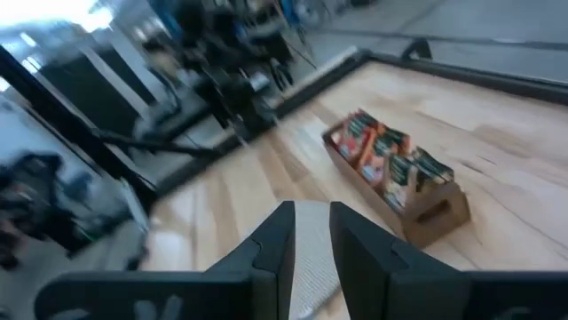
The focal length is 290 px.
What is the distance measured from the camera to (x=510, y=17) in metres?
2.30

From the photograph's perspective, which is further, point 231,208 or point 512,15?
point 512,15

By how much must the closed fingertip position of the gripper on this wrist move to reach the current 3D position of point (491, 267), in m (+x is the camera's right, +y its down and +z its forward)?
(0.192, 0.084, 0.170)

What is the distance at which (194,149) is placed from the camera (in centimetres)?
77.0

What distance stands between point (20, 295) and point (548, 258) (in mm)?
3668

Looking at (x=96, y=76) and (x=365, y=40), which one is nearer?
(x=365, y=40)

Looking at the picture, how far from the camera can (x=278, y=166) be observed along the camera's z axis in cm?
61.9

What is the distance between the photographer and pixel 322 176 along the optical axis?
0.52 metres

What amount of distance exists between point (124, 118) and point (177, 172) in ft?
11.48

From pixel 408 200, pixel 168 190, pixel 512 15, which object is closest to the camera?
pixel 408 200

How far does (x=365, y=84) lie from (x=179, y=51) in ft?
1.42

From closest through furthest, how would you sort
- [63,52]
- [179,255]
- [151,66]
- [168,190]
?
[179,255] → [168,190] → [63,52] → [151,66]

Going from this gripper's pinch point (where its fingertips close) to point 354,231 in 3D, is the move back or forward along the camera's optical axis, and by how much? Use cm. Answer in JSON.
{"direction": "back", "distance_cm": 3.0}

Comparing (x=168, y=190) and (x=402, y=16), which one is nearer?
(x=168, y=190)

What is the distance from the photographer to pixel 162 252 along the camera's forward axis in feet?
1.94

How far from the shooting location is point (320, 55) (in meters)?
3.61

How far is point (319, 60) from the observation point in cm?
345.3

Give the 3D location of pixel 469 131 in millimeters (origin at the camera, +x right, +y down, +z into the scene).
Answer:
(273, -46, 424)

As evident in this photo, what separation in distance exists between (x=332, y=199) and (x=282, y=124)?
35.7 cm

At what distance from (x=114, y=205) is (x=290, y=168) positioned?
0.59 metres

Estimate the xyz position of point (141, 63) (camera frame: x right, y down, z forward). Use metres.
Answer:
(-2.132, -1.463, 4.249)

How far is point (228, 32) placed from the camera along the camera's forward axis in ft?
1.83

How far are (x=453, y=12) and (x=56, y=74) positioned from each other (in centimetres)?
448.2

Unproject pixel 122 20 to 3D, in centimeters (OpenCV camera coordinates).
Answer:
(-229.8, -198.8, 401.9)

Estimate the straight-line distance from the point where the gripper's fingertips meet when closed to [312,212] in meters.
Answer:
0.35

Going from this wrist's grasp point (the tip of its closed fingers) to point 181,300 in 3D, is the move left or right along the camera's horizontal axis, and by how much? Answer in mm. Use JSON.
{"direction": "left", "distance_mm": 24}

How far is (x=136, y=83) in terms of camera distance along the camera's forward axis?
4267 mm
